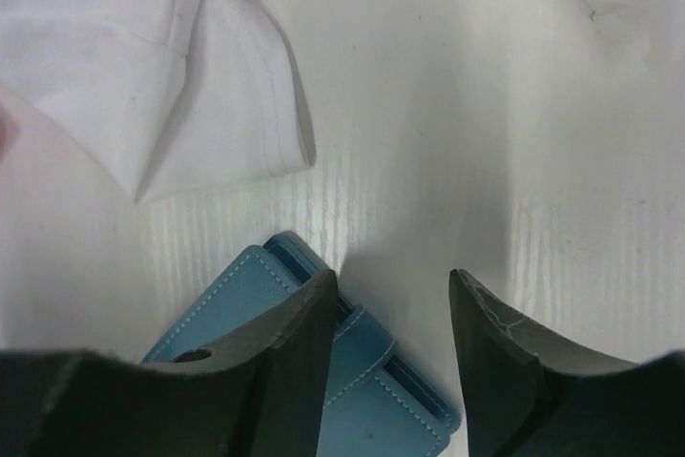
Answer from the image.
Q: How big is the sideways gap from the hand to the white cloth at pixel <90, 54>, and which way?
A: left by 10.2 cm
Q: Check the distance from my fingertips to the wallet.
A: 5.1 cm
Q: Along the approach direction, how far must the gripper still advance to reach the white cloth at pixel <90, 54>?
A: 5.2 cm
